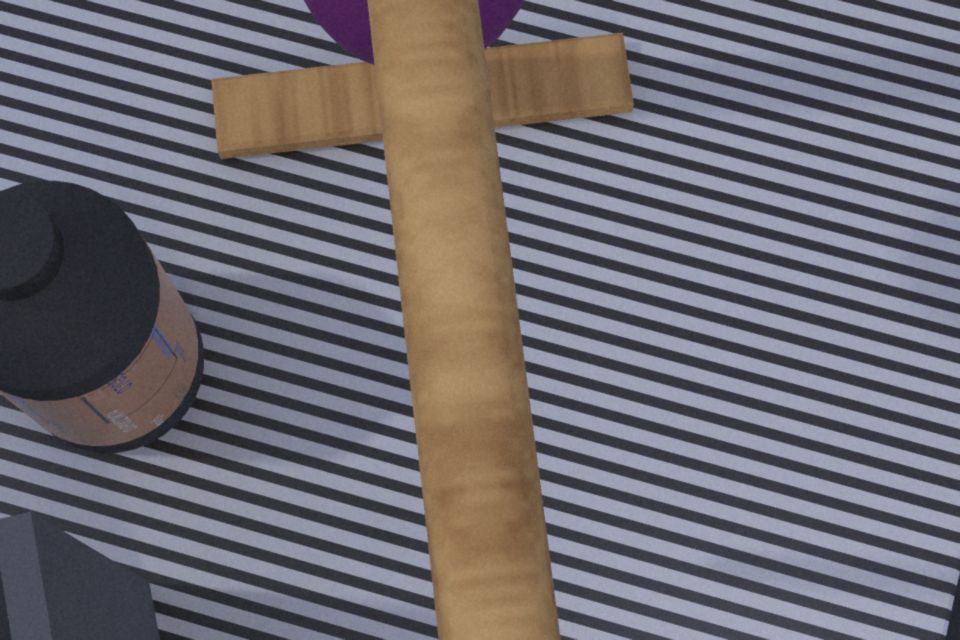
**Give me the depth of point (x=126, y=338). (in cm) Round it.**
55

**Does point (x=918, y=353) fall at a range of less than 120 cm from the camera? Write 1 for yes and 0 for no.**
1

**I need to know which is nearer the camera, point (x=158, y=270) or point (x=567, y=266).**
point (x=158, y=270)

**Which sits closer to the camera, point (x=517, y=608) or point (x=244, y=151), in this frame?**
point (x=517, y=608)

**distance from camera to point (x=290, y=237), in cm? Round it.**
67

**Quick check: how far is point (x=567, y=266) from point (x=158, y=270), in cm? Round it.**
17

